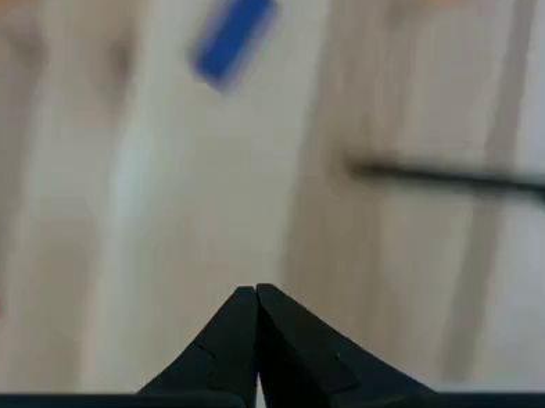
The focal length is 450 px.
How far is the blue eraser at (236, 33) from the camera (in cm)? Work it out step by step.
Real size: about 2.1 cm
Edge pixels: (213, 20), (252, 43)
Apparent size = sqrt((252 - 213)^2 + (43 - 20)^2) = 45 px
Depth = focal length * real size / apparent size = 450 * 2.1 / 45 = 21.0 cm
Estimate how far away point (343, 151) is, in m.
0.209
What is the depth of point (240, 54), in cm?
20.7
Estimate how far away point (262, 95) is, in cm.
20.8
